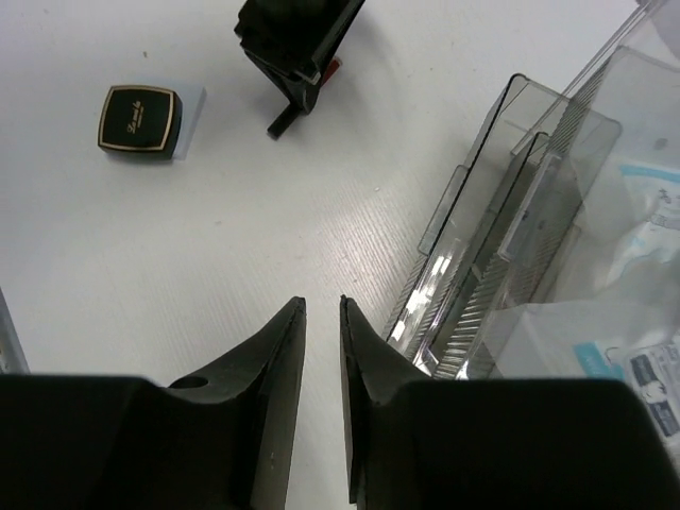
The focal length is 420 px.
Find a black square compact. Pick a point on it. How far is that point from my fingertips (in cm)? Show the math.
Where the fingertips would meet: at (322, 307), depth ~ 14.9 cm
Black square compact: at (140, 121), depth ~ 37.7 cm
Forward = object depth - fingertip depth = 37.7 - 14.9 = 22.8 cm
Right of the fingertips ~ -17.6 cm
Down from the fingertips ~ -14.4 cm
Total distance = sqrt(forward**2 + right**2 + down**2) = sqrt(22.8**2 + (-17.6)**2 + (-14.4)**2) = 32.2 cm
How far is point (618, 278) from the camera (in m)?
0.220
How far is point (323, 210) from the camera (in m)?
0.393
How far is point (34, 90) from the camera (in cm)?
41.7
